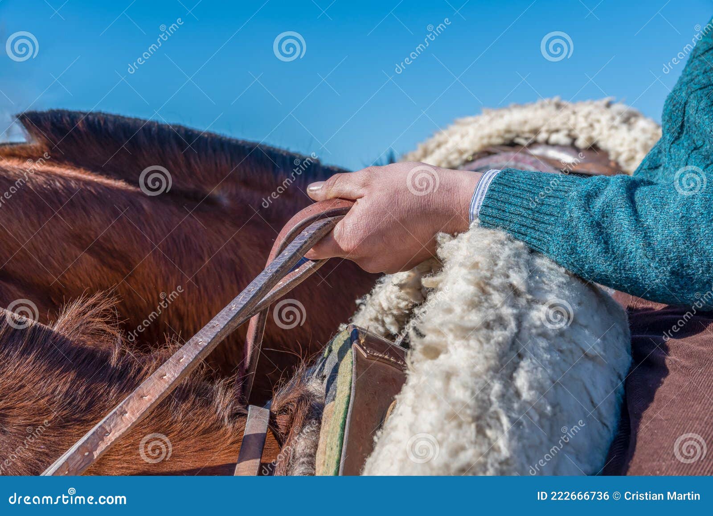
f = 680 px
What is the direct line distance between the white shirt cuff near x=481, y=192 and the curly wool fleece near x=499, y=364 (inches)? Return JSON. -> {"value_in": 8}
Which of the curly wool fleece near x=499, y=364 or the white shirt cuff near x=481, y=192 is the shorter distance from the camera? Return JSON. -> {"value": "curly wool fleece"}
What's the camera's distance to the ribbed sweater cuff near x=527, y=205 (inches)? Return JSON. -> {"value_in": 27}
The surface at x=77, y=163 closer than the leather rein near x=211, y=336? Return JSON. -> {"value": false}
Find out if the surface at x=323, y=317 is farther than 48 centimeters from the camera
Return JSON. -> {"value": true}
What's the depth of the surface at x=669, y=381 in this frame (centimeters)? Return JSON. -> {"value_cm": 65}
